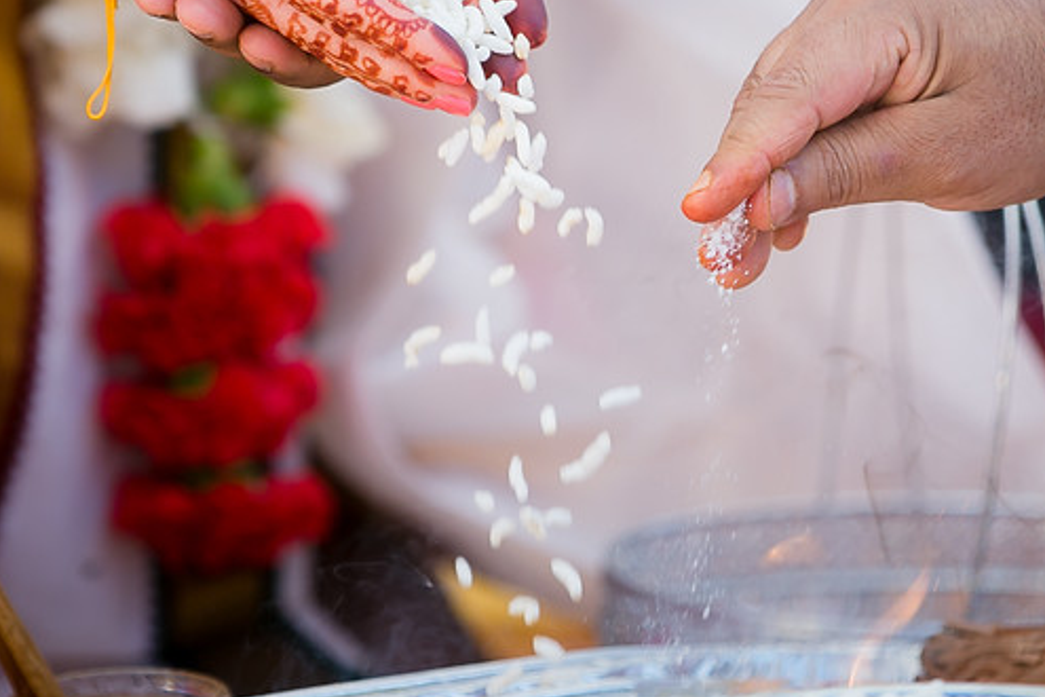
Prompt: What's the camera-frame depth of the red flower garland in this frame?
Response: 1.271 meters

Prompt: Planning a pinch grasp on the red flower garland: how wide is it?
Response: 0.097 meters

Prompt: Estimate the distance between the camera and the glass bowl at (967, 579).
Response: 1.105 meters

